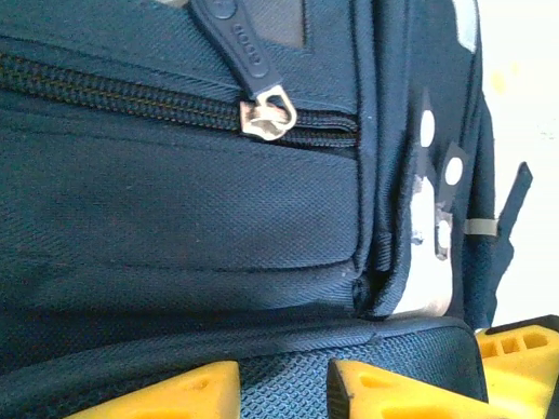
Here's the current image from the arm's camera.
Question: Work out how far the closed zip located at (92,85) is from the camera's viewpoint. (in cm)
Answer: Approx. 9.3 centimetres.

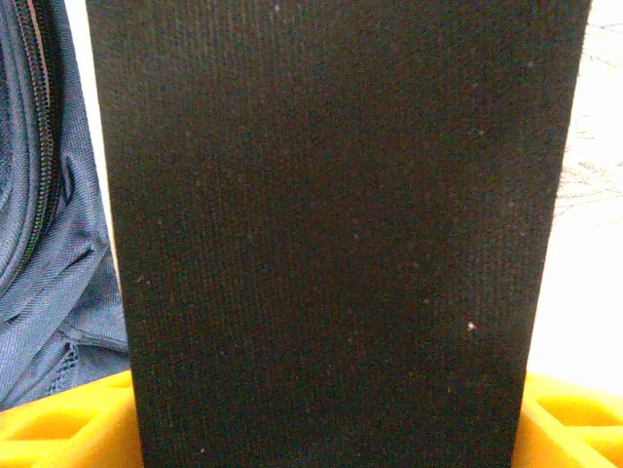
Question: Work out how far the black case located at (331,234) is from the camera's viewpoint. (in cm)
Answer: Approx. 5.6 centimetres.

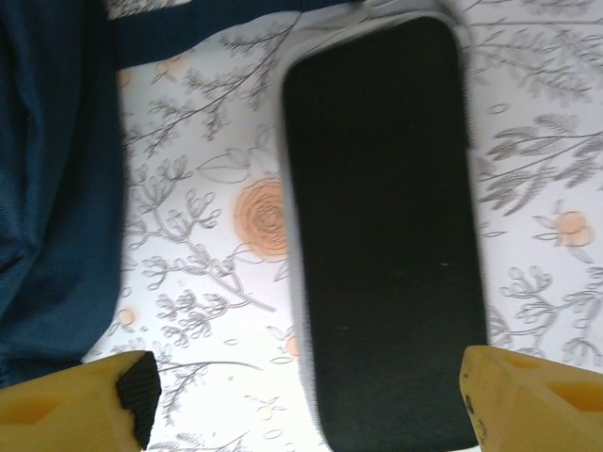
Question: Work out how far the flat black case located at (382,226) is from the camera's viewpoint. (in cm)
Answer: Approx. 15.5 centimetres.

